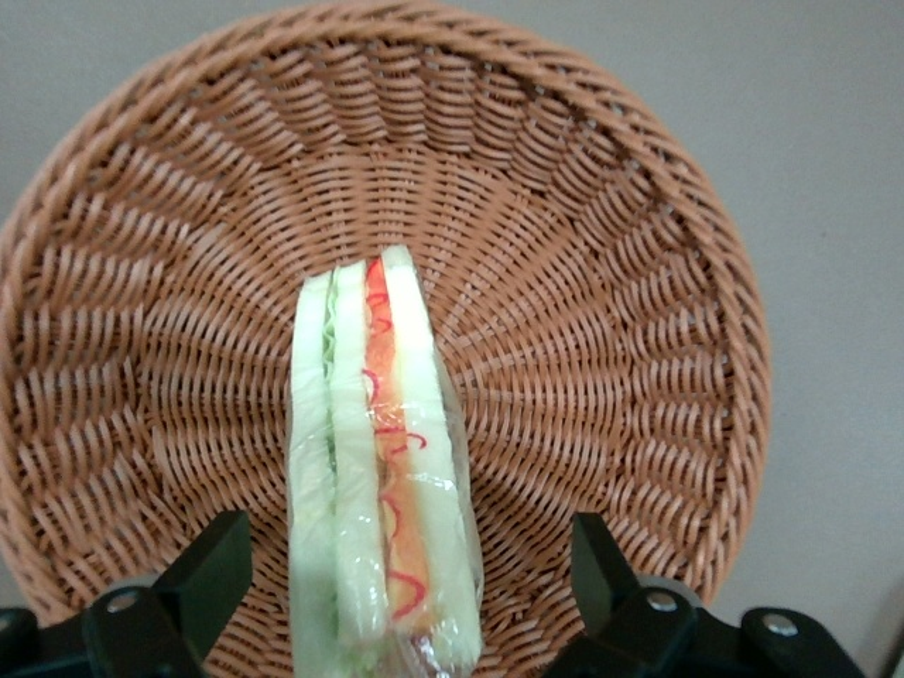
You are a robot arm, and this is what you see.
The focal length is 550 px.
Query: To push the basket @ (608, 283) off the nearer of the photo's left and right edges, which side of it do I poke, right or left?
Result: left
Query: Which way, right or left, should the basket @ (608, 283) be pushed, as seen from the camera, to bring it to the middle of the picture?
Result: left
